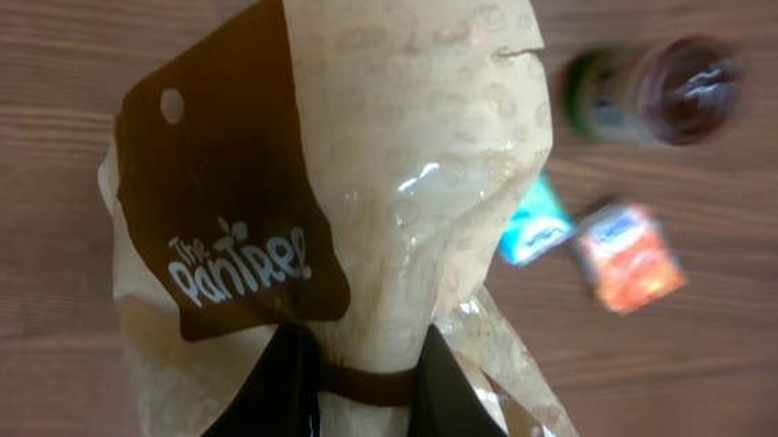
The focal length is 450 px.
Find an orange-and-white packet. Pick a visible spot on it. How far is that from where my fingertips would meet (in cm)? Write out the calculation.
Where the fingertips would meet: pixel (349, 347), depth ≈ 9.5 cm
Orange-and-white packet: pixel (632, 267), depth ≈ 33.7 cm
Forward = object depth - fingertip depth = 33.7 - 9.5 = 24.2 cm
Right of the fingertips ≈ 21.0 cm
Down from the fingertips ≈ 2.6 cm
Distance = √(forward² + right² + down²) = √(24.2² + 21.0² + 2.6²) = 32.1 cm
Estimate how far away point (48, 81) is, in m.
0.298
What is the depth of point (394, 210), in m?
0.079
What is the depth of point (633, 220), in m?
0.331
